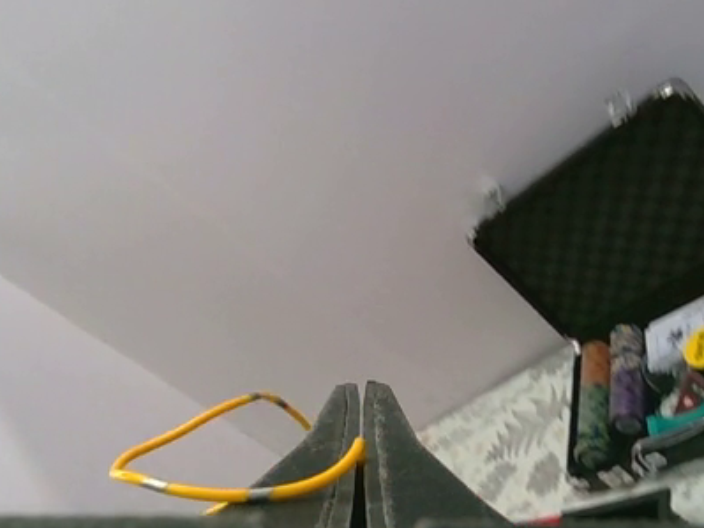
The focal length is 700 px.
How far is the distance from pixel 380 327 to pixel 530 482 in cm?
31.6

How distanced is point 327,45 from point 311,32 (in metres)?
0.022

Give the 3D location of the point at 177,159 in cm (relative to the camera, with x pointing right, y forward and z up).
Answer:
(-23.1, 93.4, 13.7)

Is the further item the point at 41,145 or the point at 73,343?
the point at 73,343

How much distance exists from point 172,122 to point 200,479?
62.7 cm

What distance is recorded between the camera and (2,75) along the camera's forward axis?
0.921 meters

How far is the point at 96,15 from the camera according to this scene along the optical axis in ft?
2.745

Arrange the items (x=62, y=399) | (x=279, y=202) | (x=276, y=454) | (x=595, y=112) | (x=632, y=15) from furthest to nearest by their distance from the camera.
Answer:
(x=276, y=454) > (x=62, y=399) > (x=279, y=202) > (x=595, y=112) > (x=632, y=15)

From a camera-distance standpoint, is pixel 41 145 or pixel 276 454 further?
pixel 276 454

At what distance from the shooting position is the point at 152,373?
1.241m

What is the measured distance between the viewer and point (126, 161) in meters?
0.958

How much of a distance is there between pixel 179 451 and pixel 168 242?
394 millimetres

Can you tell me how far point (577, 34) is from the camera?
72.1 cm

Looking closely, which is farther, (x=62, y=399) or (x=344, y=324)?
(x=62, y=399)

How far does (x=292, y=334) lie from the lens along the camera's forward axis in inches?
42.87

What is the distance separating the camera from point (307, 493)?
3.34 inches

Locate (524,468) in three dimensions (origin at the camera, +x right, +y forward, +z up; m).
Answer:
(0.222, 0.869, -0.263)

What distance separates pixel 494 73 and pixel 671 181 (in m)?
0.221

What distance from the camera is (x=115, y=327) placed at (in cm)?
118.4

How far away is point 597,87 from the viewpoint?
0.747 meters

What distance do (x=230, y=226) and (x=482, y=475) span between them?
49.3 centimetres

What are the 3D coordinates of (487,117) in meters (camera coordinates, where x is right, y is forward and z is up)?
(0.155, 0.795, 0.165)

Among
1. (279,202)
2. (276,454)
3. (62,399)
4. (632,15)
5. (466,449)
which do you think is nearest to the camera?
(632,15)
